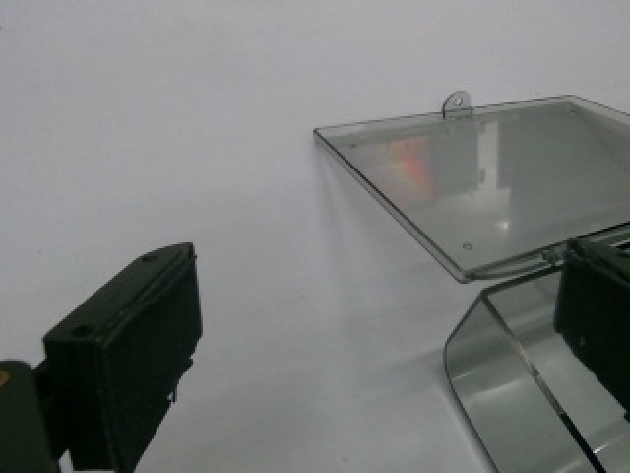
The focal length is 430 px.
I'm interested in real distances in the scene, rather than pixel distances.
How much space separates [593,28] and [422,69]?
199 millimetres

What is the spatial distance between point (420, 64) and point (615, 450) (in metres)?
0.238

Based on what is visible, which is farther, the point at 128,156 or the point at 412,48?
the point at 412,48

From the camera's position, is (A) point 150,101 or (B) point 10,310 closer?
(B) point 10,310

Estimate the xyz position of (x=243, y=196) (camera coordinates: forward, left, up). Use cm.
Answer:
(19.2, 3.2, 1.8)

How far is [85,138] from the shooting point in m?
0.204

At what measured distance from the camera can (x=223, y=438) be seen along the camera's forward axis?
130 mm

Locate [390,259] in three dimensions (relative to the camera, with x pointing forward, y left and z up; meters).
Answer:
(0.179, -0.032, -0.010)

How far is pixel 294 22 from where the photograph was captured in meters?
0.296

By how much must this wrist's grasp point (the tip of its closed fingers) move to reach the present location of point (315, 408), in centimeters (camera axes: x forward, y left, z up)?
(2.5, 1.4, -4.8)

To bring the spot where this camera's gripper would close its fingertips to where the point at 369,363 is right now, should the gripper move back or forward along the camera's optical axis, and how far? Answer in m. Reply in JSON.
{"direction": "forward", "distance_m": 0.036}

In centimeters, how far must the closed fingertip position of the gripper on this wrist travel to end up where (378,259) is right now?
6.6

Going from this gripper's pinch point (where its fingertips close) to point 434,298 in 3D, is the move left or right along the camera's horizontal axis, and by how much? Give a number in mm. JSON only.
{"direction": "right", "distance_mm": 33}

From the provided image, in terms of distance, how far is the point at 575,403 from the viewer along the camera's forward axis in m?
0.147

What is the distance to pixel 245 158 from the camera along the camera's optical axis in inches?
8.16

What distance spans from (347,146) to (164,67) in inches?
4.58

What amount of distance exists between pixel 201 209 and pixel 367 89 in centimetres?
13.1

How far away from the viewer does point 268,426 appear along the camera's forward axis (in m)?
0.133

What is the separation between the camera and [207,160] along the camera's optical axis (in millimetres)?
203

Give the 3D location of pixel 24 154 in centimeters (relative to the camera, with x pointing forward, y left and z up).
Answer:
(19.4, 12.9, 3.6)

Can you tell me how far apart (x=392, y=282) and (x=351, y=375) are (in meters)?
0.043

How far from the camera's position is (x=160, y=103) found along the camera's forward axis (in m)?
0.226

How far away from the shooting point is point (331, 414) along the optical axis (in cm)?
13.7

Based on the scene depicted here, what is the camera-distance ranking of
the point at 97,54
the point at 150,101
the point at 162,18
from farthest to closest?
the point at 162,18, the point at 97,54, the point at 150,101

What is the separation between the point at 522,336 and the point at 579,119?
0.176 meters

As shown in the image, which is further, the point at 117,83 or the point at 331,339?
the point at 117,83

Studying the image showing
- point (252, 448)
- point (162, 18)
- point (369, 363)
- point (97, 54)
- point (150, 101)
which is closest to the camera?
point (252, 448)
